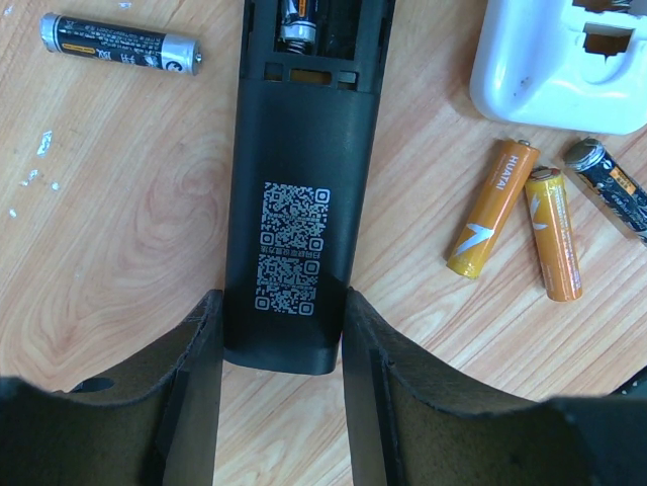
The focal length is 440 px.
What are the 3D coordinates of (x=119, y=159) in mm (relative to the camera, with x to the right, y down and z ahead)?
(-64, -26, 133)

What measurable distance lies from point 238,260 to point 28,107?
8.0 centimetres

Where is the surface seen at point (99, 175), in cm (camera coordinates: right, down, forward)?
(-7.1, -2.1, 13.4)

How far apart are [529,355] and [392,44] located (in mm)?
118

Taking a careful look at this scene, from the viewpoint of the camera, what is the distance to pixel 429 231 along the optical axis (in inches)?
5.74

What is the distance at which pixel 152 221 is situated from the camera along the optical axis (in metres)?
0.140

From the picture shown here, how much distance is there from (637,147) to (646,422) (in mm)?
134

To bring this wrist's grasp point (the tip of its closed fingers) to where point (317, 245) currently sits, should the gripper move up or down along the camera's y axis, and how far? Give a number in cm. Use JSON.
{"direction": "up", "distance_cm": 1.8}

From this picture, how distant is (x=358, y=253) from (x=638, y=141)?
0.092m

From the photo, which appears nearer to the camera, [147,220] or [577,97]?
[577,97]

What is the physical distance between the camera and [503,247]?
5.87 inches

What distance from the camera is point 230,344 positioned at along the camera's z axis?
0.449ft

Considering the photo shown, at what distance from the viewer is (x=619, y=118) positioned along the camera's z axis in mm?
119

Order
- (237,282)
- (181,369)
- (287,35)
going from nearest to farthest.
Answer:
(181,369) < (287,35) < (237,282)

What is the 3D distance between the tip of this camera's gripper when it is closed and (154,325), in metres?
0.049

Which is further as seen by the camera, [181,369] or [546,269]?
[546,269]

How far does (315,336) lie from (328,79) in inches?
2.58

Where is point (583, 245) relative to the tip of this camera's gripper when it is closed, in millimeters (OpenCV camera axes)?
(99, -18, 2)

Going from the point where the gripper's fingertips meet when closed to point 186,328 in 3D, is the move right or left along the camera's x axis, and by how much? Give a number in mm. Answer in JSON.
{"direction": "left", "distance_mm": 22}

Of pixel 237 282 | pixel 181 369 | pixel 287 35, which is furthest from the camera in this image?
pixel 237 282

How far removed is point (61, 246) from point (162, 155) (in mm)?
48

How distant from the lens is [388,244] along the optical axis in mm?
147

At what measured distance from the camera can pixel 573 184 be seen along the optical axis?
0.471ft

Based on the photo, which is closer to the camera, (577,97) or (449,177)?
(577,97)

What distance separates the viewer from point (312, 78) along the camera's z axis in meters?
0.114

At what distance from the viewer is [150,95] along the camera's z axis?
12.7 centimetres

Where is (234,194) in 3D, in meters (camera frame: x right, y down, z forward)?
(-0.026, -0.014, 0.125)
